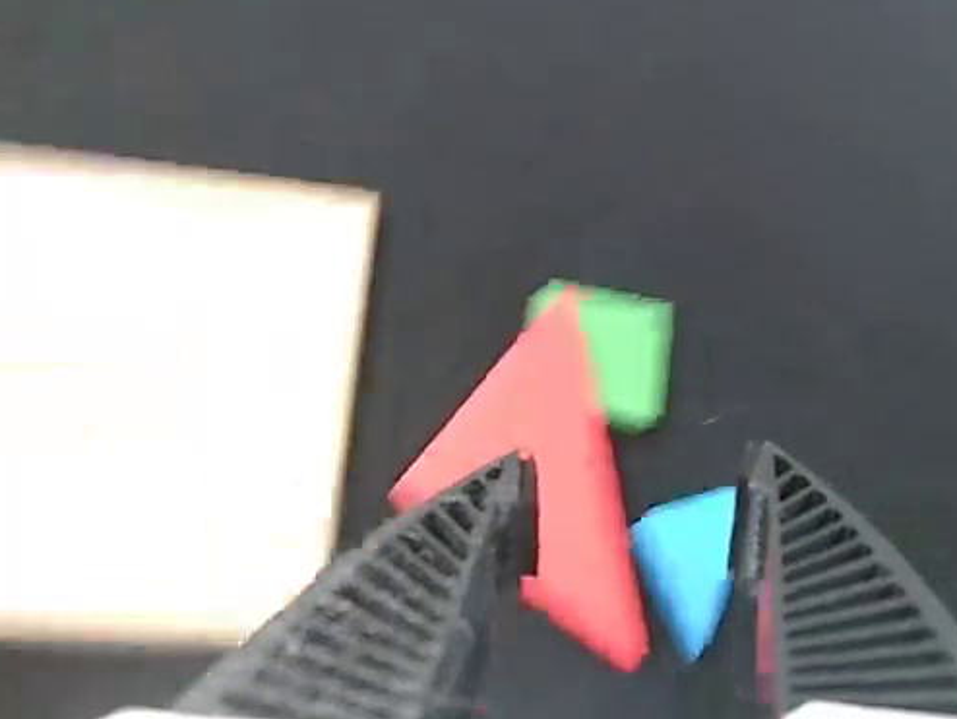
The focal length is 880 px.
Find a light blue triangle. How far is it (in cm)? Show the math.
Location: (684, 564)
Endpoints: (683, 497), (683, 661)
Span in pixels = 661 - 497 = 164 px
True span ≈ 3.6 cm
Depth = focal length × true span / span in pixels = 880 × 3.6 / 164 = 19.3 cm
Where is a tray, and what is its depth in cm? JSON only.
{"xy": [165, 390], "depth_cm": 20.5}
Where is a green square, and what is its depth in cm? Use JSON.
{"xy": [620, 351], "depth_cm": 21.8}
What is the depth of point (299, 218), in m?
0.236
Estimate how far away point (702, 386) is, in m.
0.235
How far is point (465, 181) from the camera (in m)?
0.257
